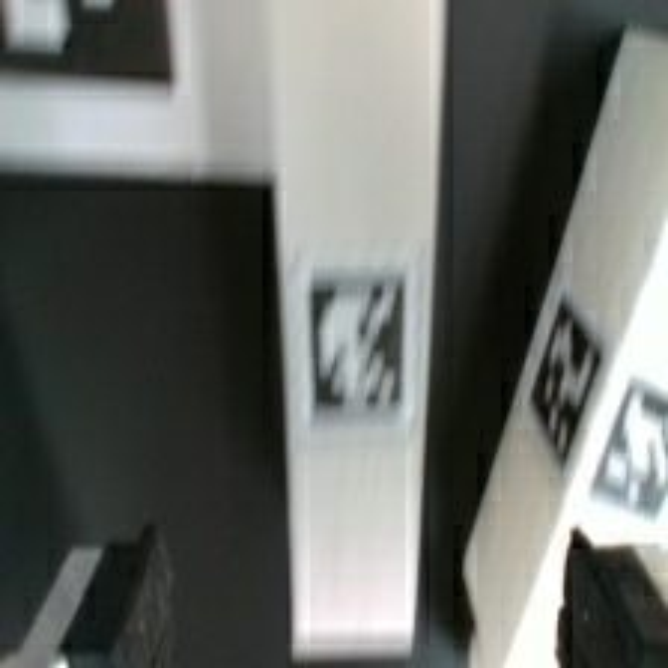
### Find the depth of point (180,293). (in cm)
13.2 centimeters

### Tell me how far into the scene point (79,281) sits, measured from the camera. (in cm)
13.0 centimeters

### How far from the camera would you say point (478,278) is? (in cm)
13.6 centimeters

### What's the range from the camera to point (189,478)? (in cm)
14.7 centimeters

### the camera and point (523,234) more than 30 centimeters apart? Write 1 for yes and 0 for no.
0

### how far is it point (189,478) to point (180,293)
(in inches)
1.4 inches

